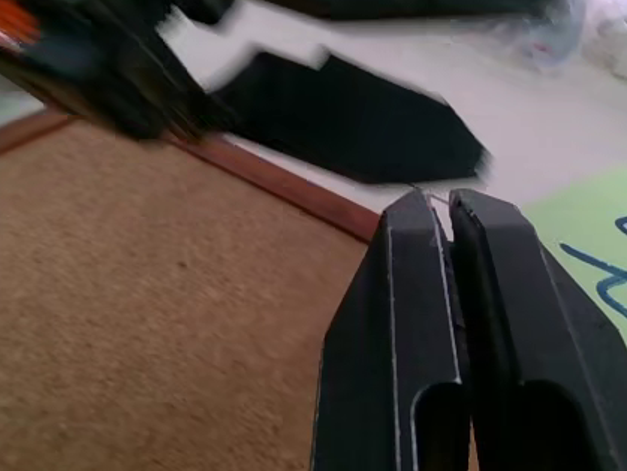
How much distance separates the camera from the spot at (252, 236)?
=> About 9.8 inches
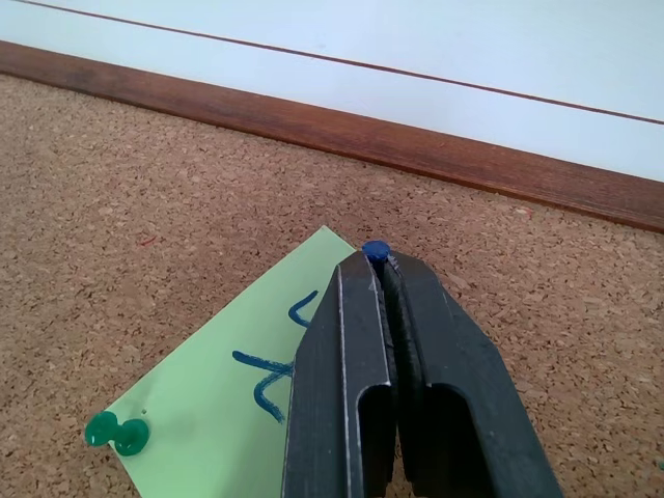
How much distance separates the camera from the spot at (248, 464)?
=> About 3.6 inches
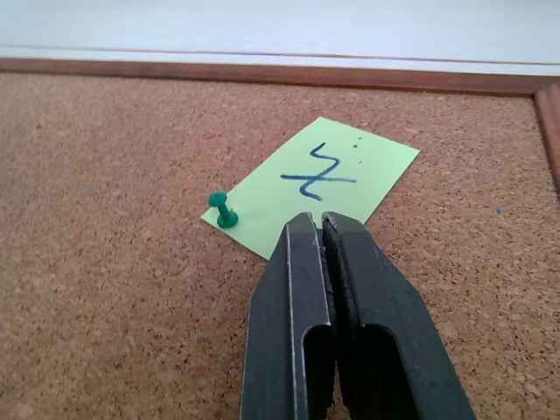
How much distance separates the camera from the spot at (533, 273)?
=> About 4.0 inches
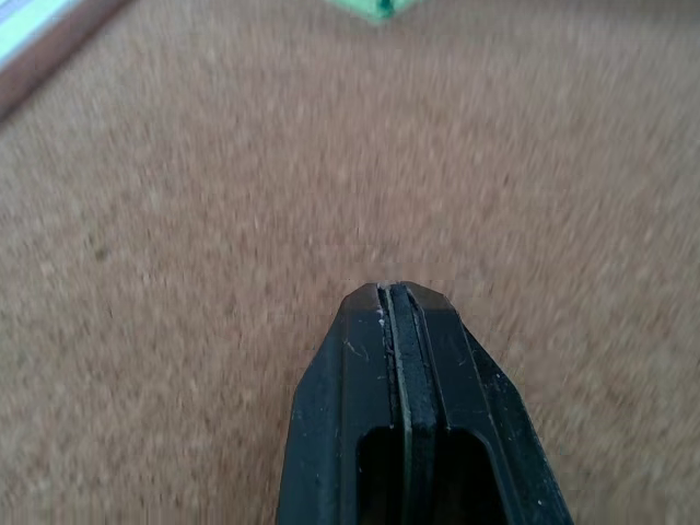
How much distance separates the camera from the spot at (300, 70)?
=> About 6.0 inches
